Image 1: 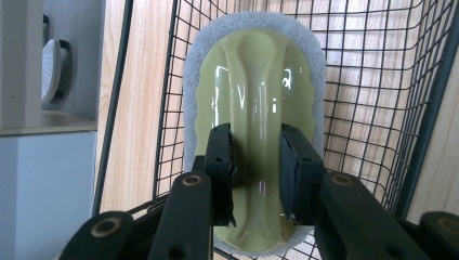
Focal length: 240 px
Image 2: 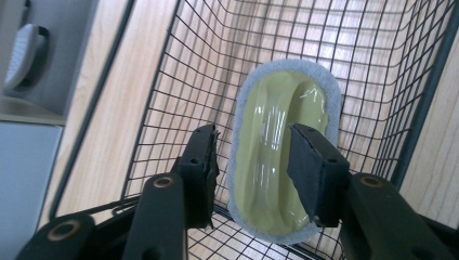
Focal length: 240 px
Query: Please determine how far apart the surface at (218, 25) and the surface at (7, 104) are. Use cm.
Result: 149.4cm
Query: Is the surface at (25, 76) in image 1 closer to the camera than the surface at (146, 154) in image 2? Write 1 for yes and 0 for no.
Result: 0
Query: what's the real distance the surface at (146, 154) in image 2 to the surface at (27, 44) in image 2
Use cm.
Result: 163.4cm
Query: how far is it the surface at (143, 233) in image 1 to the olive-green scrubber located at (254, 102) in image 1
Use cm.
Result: 5.9cm
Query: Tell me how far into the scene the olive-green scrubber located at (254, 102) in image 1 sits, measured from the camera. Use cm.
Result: 9.2cm
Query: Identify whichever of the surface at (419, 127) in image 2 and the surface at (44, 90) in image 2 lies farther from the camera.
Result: the surface at (44, 90) in image 2
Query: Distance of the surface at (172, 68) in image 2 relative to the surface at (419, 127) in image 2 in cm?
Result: 22.0cm
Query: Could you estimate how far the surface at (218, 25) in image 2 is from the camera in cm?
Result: 23.1cm
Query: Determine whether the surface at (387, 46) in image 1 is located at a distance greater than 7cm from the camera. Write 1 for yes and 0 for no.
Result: 1
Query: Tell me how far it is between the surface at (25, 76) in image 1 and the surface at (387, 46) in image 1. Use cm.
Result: 131.9cm
